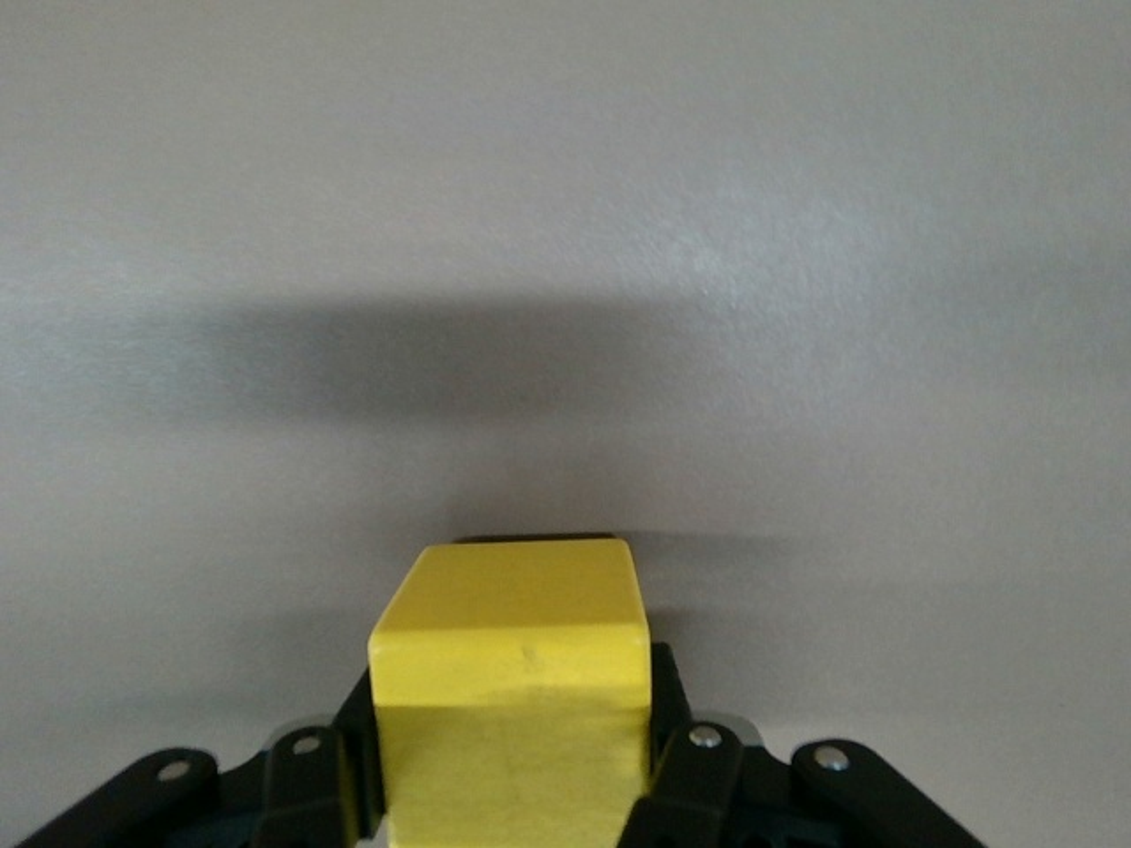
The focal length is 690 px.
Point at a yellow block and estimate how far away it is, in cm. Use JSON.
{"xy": [508, 645], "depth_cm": 11.9}
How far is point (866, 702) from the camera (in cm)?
17.1
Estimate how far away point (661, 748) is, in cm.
12.0
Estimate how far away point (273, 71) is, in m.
0.154
